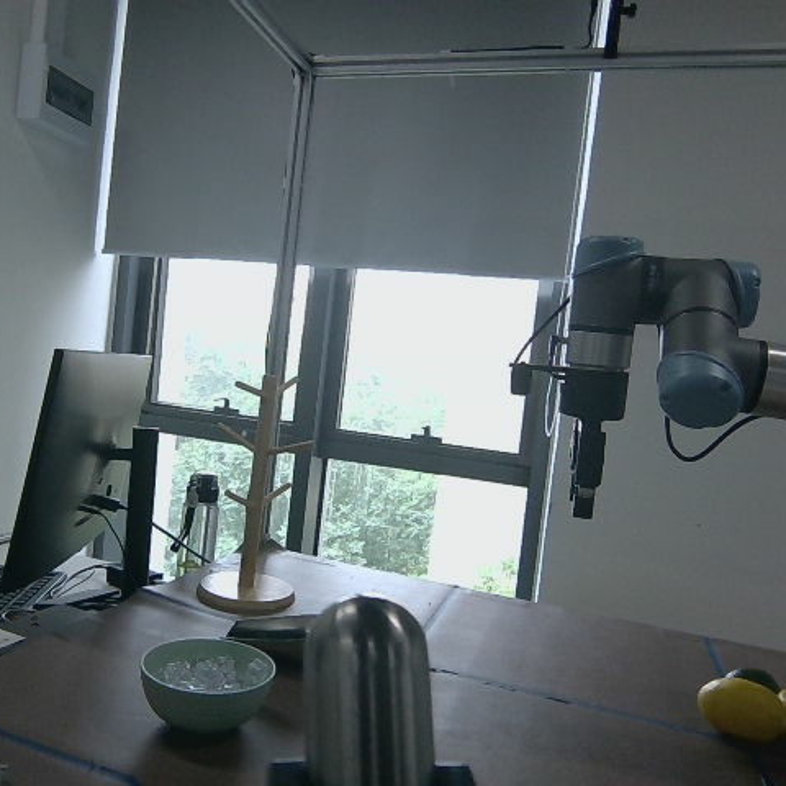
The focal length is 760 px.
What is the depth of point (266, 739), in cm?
73.5
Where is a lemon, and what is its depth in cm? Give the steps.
Pixel: (739, 708)
Endpoints: (734, 736), (752, 682)
Size in the image = sqrt((752 - 734)^2 + (736 - 682)^2) = 57 px
Physical size: about 6.2 cm
Distance from the camera = focal length * physical size / size in the image = 760 * 6.2 / 57 = 82.7 cm
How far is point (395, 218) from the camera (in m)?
2.744
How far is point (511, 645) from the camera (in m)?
1.070
